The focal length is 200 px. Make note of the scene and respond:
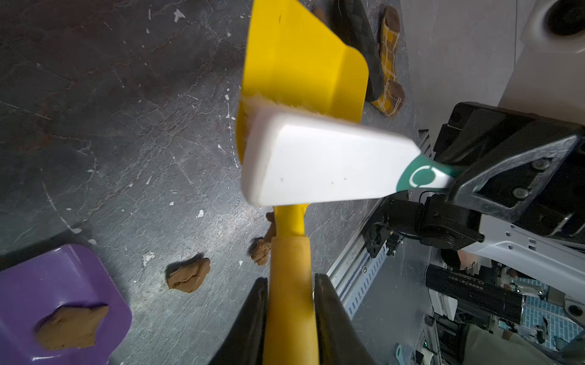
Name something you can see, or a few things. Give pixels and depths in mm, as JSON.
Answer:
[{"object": "hand trowel", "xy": [300, 62], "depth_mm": 107}, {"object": "purple trowel", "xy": [62, 283], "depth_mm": 136}]

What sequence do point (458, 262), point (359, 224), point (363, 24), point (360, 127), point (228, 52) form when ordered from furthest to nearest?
1. point (458, 262)
2. point (359, 224)
3. point (363, 24)
4. point (228, 52)
5. point (360, 127)

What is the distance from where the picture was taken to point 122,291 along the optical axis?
0.534 ft

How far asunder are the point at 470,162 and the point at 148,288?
0.838 ft

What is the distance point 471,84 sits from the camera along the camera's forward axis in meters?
0.500

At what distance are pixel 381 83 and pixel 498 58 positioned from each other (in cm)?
33.6

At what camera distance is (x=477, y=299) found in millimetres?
555

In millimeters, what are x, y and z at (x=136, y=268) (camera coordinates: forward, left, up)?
(167, 127, -72)

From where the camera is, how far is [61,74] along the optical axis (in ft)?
0.448

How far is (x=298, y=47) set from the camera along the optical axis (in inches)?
4.06

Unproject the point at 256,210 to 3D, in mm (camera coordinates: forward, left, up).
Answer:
(237, 41, -39)

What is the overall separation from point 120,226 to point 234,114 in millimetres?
134

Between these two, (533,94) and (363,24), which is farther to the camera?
(363,24)

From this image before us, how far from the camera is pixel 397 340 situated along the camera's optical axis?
20.53 inches

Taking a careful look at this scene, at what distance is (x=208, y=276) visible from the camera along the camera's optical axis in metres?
0.205

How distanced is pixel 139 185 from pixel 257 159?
15.5 cm

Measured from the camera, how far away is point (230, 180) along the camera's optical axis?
0.707 feet

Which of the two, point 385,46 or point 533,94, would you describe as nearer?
point 533,94
